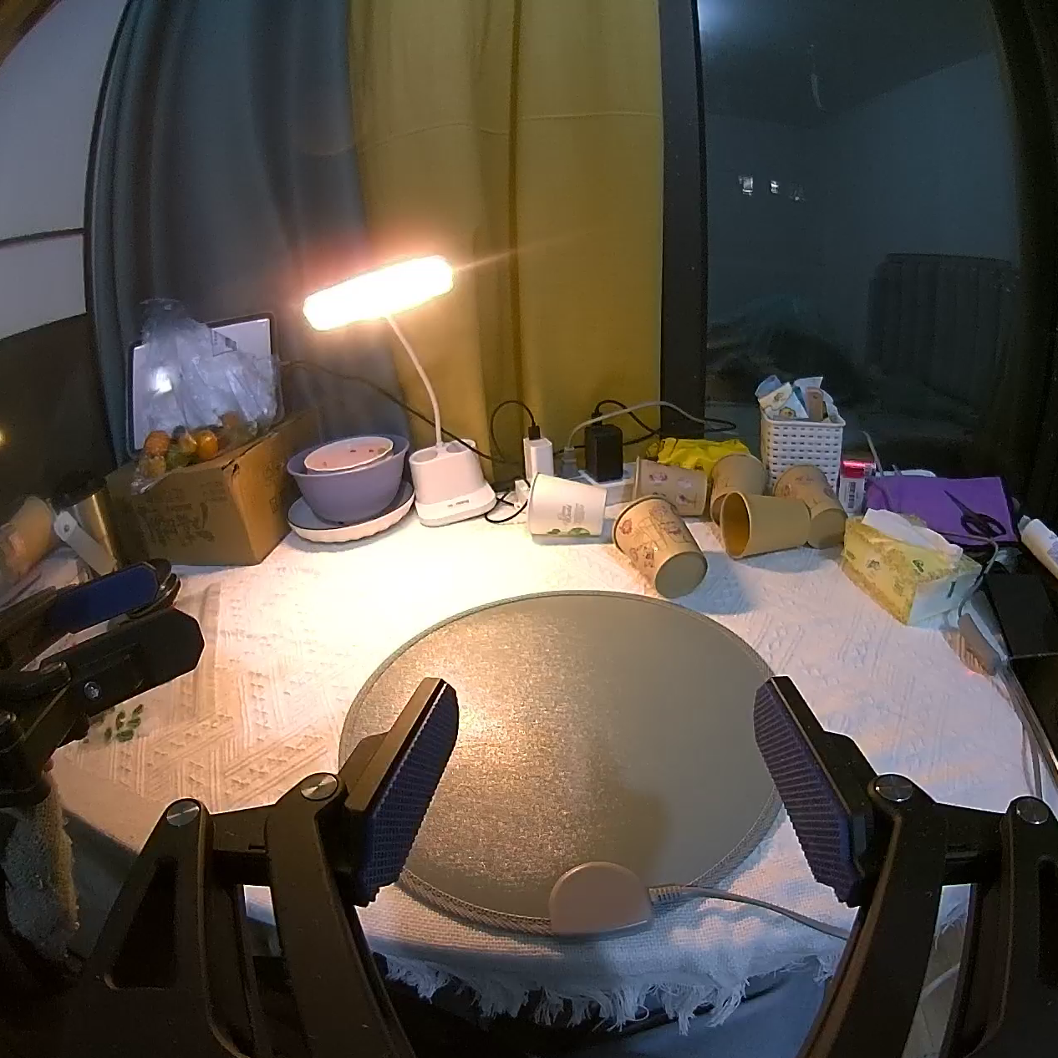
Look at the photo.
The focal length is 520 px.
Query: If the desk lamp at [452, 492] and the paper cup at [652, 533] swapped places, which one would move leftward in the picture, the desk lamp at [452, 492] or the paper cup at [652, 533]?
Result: the paper cup
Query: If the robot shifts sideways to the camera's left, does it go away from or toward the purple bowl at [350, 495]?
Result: toward
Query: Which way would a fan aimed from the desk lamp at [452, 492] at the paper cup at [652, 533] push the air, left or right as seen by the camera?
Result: right
